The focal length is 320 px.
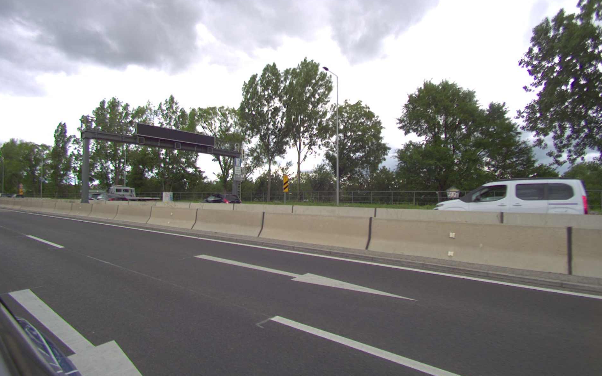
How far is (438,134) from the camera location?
2830cm

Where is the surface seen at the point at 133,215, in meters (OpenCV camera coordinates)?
(-7.85, 1.25, 14.85)

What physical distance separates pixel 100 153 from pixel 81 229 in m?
56.1

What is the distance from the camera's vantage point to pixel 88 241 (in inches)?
399

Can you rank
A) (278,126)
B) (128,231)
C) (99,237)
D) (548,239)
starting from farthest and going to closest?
(278,126) > (128,231) > (99,237) > (548,239)

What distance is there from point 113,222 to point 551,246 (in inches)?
658

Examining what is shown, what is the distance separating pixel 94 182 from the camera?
76.0m

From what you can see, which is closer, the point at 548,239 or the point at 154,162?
the point at 548,239

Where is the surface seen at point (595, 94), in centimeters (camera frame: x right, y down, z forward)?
(1996, -614, 2174)

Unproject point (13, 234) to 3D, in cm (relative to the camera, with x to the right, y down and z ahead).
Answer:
(-1096, 173, 1208)

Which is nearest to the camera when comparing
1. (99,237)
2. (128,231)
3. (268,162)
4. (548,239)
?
(548,239)

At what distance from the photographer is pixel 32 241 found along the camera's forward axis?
1011cm

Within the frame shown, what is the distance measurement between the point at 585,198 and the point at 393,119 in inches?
860

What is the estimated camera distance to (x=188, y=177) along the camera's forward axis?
182 feet

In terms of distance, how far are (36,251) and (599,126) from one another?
33.4 m

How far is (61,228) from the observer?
14100 millimetres

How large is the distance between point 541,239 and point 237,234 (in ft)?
25.0

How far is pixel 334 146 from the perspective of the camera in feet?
111

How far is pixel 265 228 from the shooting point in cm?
937

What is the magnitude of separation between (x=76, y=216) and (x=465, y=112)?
29.3 meters

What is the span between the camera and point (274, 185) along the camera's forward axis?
1842 inches

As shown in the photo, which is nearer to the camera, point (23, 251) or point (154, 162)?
point (23, 251)

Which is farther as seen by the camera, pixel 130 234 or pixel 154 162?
pixel 154 162
